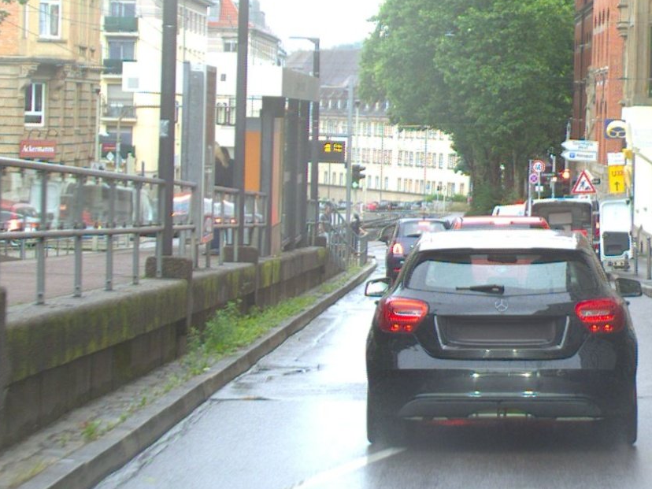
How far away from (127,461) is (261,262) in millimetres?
17702

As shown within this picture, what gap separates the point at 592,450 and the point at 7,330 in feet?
14.4

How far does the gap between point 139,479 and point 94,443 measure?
1.96ft

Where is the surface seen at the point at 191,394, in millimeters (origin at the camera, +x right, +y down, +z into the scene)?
(-993, 1099, 20078)

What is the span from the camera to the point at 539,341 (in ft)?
54.6

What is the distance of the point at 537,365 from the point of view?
16629 millimetres

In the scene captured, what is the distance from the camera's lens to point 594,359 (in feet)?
54.4

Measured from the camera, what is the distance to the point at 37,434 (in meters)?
15.6

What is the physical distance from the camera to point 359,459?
54.1 feet

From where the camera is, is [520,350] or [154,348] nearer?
[520,350]

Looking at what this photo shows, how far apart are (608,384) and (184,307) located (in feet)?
20.8

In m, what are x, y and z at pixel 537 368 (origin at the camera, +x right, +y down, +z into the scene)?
(1.30, 0.75, 16.47)

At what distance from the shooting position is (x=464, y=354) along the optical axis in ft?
54.7

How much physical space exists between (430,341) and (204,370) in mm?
6606

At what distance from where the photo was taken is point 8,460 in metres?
14.4

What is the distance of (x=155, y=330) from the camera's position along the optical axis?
66.7 ft

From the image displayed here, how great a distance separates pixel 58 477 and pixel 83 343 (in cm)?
304

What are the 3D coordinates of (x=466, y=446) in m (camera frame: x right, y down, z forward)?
(0.88, 1.26, 16.89)

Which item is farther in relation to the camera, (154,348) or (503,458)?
(154,348)

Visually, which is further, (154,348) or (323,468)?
(154,348)

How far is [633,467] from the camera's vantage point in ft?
51.3
